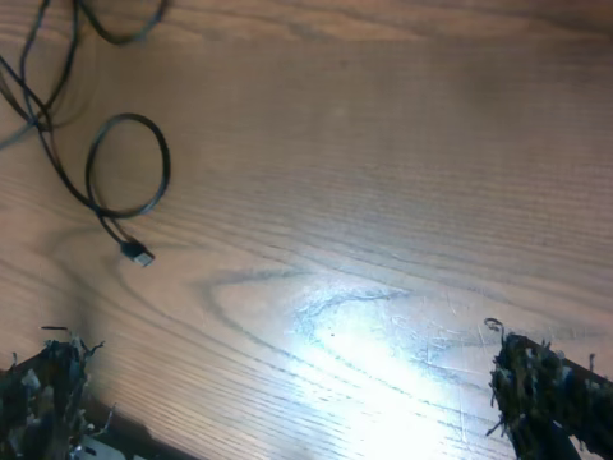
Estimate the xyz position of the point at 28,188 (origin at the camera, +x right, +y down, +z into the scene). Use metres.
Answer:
(-0.309, -0.046, 0.438)

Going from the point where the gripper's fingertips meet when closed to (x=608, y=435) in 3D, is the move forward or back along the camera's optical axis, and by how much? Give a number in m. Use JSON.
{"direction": "back", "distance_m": 0.026}

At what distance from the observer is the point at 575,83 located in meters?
0.269

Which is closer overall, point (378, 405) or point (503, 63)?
point (503, 63)

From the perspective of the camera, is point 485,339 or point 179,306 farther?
point 179,306

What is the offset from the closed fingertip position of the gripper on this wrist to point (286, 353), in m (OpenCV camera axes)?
(-0.011, 0.069, 0.253)

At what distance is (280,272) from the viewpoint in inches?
13.57

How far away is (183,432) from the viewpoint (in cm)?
39.0

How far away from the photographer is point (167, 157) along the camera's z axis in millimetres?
374

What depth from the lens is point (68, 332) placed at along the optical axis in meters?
0.433

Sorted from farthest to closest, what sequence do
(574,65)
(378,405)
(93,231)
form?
1. (93,231)
2. (378,405)
3. (574,65)

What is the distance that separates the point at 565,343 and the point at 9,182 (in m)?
0.550

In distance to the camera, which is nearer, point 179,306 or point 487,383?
point 487,383

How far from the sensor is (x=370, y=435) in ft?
1.078

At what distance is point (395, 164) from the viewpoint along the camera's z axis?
0.308 meters

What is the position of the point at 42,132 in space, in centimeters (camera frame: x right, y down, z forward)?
(-28.4, -10.5, 42.5)

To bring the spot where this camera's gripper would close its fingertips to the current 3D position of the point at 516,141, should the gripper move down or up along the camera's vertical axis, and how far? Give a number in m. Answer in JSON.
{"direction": "up", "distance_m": 0.093}

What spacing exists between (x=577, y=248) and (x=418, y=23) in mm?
185

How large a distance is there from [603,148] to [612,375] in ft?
0.468

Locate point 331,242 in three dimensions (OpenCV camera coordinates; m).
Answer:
(0.019, 0.010, 0.329)

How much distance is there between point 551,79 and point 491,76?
0.035 m

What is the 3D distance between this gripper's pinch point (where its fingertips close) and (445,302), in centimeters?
23.5

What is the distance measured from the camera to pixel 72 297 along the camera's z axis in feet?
1.402

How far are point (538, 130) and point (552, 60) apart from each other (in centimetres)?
4.4

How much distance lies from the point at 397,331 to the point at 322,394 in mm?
83

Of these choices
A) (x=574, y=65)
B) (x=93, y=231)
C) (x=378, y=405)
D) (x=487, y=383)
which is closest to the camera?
(x=574, y=65)

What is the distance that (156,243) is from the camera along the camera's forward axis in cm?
38.4
